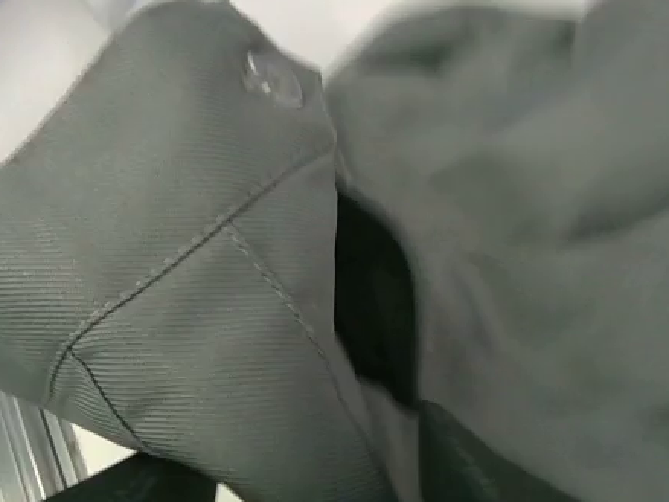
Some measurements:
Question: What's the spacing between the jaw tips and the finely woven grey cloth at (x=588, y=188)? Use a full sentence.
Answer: The straight-line distance between the gripper tips and the finely woven grey cloth at (x=588, y=188) is 214 mm.

